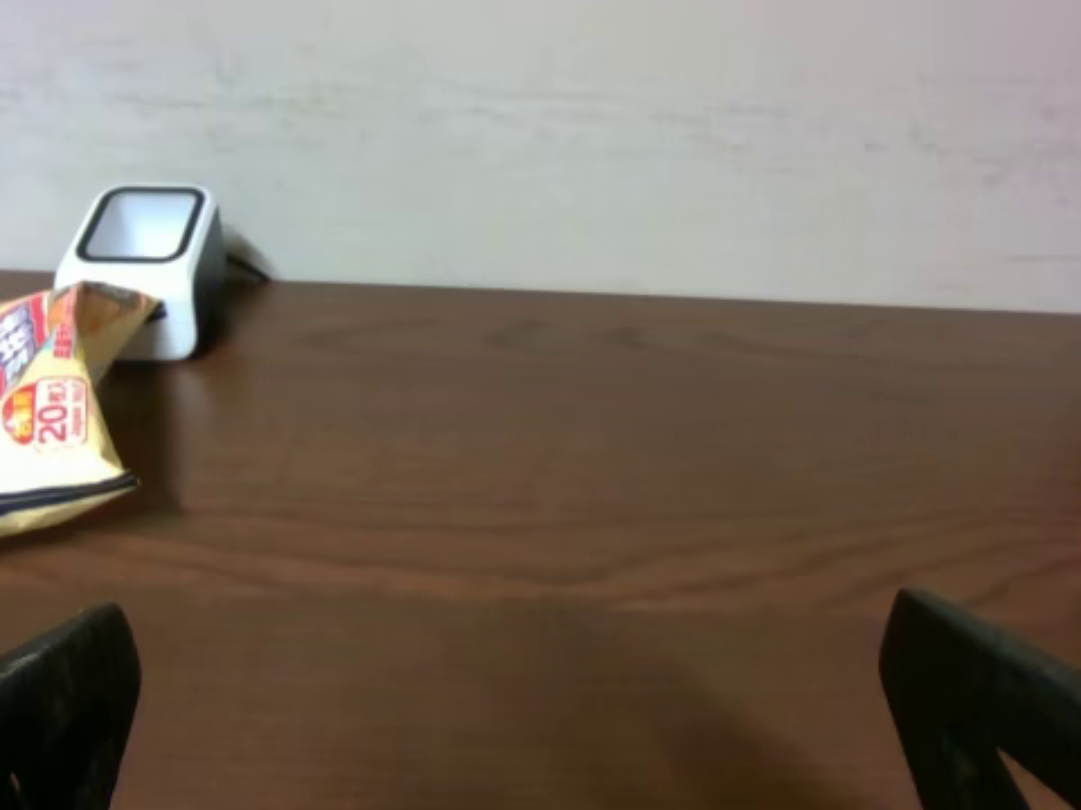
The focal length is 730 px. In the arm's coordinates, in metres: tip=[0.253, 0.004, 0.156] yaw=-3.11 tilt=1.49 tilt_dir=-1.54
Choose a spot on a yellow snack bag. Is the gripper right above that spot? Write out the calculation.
Yellow snack bag: at (12, 464)
Going straight down, the gripper lands: below the picture
Error right in the picture ≈ -0.202 m
Error up in the picture ≈ 0.185 m
Picture right, in the arm's axes = (cos(yaw), sin(yaw)) = (cos(-3.11), sin(-3.11)) = (-1.000, -0.032)
Picture up, in the arm's axes = (-sin(yaw), cos(yaw)) = (0.032, -1.000)
Move = error right · picture right + error up · picture up = -0.202 · (-1.000, -0.032) + 0.185 · (0.032, -1.000) = (0.208, -0.179) m
New position = tip + move = (0.253, 0.004) + (0.208, -0.179) = (0.461, -0.175) m
Distance to move = √(0.208² + (-0.179)²) = 0.274 m
Lined up (within 0.02 m)? 0.274 ≥ 0.02, so no
